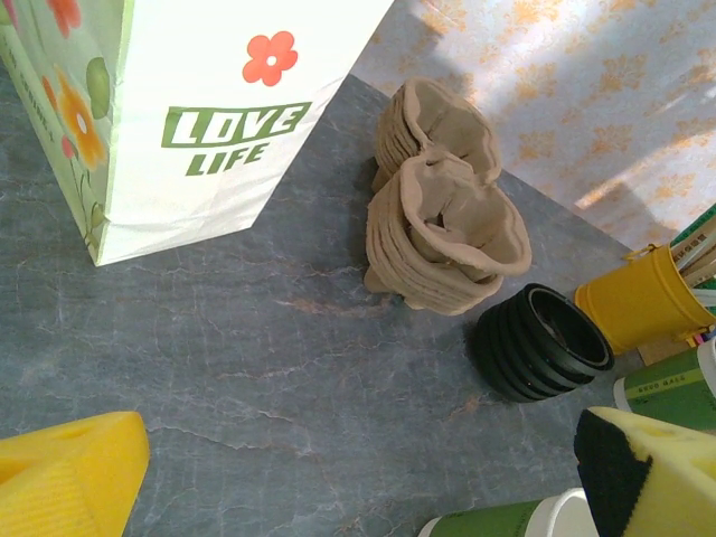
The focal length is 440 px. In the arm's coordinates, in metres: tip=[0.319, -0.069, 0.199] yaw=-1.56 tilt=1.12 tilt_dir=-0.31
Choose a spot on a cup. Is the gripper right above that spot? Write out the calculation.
Cup: at (526, 520)
Spot straight below the gripper: (164, 501)
Offset right in the image: about 0.152 m
Offset up in the image: about -0.009 m
Image right, in the arm's axes = (cos(yaw), sin(yaw)) = (cos(-1.56), sin(-1.56)) = (0.011, -1.000)
Image up, in the arm's axes = (-sin(yaw), cos(yaw)) = (1.000, 0.011)
Move = offset right * image right + offset up * image up = 0.152 * (0.011, -1.000) + (-0.009) * (1.000, 0.011) = (-0.007, -0.152) m
New position = tip + move = (0.319, -0.069) + (-0.007, -0.152) = (0.312, -0.221) m
Length of the move = sqrt((-0.007)^2 + (-0.152)^2) = 0.152 m
Lined up (within 0.02 m)? 0.152 >= 0.02, so no
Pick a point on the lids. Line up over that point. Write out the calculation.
Lids: at (543, 341)
Spot straight below the gripper: (164, 501)
Offset right in the image: about 0.232 m
Offset up in the image: about 0.111 m
Image right, in the arm's axes = (cos(yaw), sin(yaw)) = (cos(-1.56), sin(-1.56)) = (0.011, -1.000)
Image up, in the arm's axes = (-sin(yaw), cos(yaw)) = (1.000, 0.011)
Move = offset right * image right + offset up * image up = 0.232 * (0.011, -1.000) + 0.111 * (1.000, 0.011) = (0.114, -0.231) m
New position = tip + move = (0.319, -0.069) + (0.114, -0.231) = (0.433, -0.300) m
Length of the move = sqrt(0.114^2 + (-0.231)^2) = 0.258 m
Already lined up (within 0.02 m)? 0.258 >= 0.02, so no
